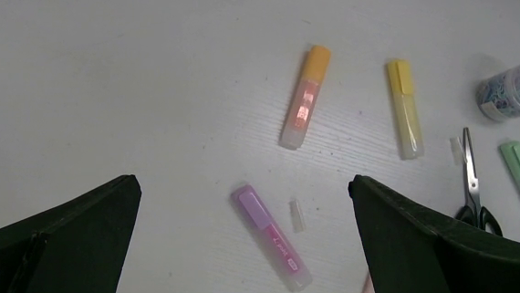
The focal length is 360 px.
In image pixels, stepping by dx = x of the purple highlighter @ (297,277) minus x of the green highlighter @ (514,152) moves you which way, right or left?
A. left
B. right
A
Should a stitched panorama frame go on the right or left edge to reveal more space on the side of the gripper opposite the purple highlighter @ (297,277)?
A. right
B. left
B
Someone faces the lens and wants the orange highlighter @ (317,58). Starting from the green highlighter @ (514,152), which way should they reach, their left or right?
A. right
B. left
A
Which appears later when sweeping across the photo from left to right, the orange highlighter @ (317,58) or the scissors?
A. the orange highlighter
B. the scissors
B
Should someone behind the camera, looking the same way, grab the yellow highlighter @ (399,68) with their left or right hand to avoid reaching across their body?
A. right
B. left
A
If the gripper moved sideways into the scissors, which side of the gripper, right or left, would lead into the contact, as the camera sees it?
A. right
B. left
A
